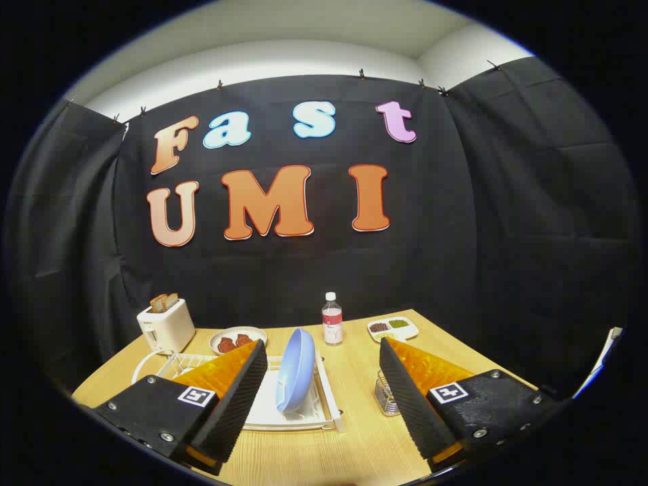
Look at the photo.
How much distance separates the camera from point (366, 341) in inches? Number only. 24.0
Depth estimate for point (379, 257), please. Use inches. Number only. 33.3
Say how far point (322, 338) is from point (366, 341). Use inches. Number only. 5.5
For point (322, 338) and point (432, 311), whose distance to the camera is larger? point (432, 311)
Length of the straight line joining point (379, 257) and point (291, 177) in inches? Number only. 19.1
